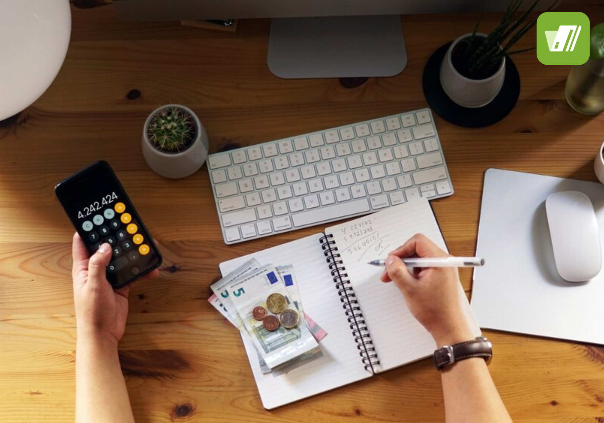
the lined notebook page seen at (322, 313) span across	5 inches
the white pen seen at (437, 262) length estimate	5 inches
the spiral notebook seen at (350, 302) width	12 inches
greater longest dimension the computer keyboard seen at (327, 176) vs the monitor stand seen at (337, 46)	The computer keyboard
